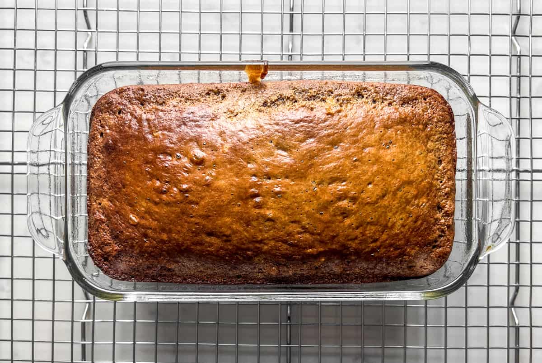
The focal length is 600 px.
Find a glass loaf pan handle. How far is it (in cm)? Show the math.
Position in the image: (495, 179)
Endpoints: (492, 109), (495, 250)
Span in pixels = √((495 − 492)² + (250 − 109)²) = 141 px
Actual span ≈ 8.0 cm
Depth = focal length × actual span ÷ span in pixels = 600 × 8.0 ÷ 141 = 34.0 cm
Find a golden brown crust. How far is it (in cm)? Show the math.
Position in the image: (271, 183)
Endpoints: (87, 183), (453, 181)
Span in pixels = √((453 − 87)² + (183 − 181)²) = 366 px
Actual span ≈ 20.5 cm
Depth = focal length × actual span ÷ span in pixels = 600 × 20.5 ÷ 366 = 33.6 cm
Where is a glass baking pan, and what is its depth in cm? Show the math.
Position in the image: (70, 179)
Endpoints: (27, 179), (512, 182)
Span in pixels = √((512 − 27)² + (182 − 179)²) = 485 px
Actual span ≈ 27.9 cm
Depth = focal length × actual span ÷ span in pixels = 600 × 27.9 ÷ 485 = 34.5 cm
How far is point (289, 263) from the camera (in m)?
0.346
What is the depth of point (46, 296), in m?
0.396
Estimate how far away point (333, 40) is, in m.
0.390
